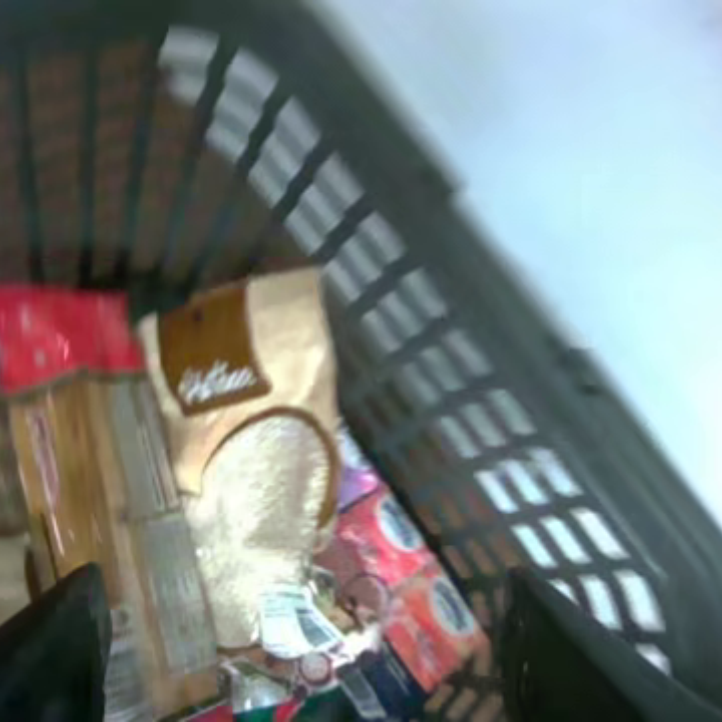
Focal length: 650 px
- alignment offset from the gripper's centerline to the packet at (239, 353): 38 mm left, then 72 mm down.
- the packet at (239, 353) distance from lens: 350 mm.
